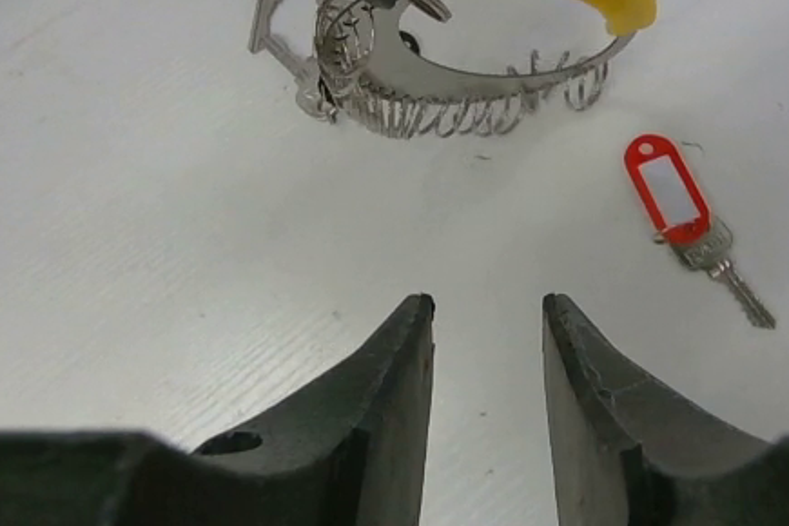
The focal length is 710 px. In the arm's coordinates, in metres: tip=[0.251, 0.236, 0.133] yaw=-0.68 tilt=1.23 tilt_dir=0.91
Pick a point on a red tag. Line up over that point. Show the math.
Red tag: at (668, 189)
Where the gripper would land: (513, 381)
Offset right in the picture: about 0.063 m
Offset up in the picture: about 0.074 m
Picture right, in the arm's axes = (cos(yaw), sin(yaw)) = (cos(-0.68), sin(-0.68)) = (0.778, -0.629)
Picture up, in the arm's axes = (-sin(yaw), cos(yaw)) = (0.629, 0.778)
Move = offset right * picture right + offset up * picture up = 0.063 * (0.778, -0.629) + 0.074 * (0.629, 0.778) = (0.096, 0.018) m
New position = tip + move = (0.251, 0.236) + (0.096, 0.018) = (0.347, 0.254) m
Length of the move = sqrt(0.096^2 + 0.018^2) = 0.098 m
Lined up to begin with (within 0.02 m)? 0.098 >= 0.02, so no
